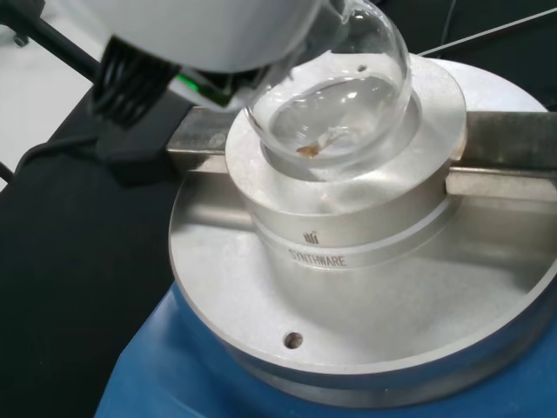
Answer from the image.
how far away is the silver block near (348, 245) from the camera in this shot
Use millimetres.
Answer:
152 mm.
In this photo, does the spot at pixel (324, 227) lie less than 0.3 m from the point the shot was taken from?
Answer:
yep
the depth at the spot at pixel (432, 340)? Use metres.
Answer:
Roughly 0.139 m from the viewpoint.
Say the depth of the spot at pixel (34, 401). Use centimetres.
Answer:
25.8 cm, roughly.
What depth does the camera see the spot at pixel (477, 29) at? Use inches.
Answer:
That's 14.7 in.
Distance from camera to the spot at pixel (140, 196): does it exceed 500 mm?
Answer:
nope
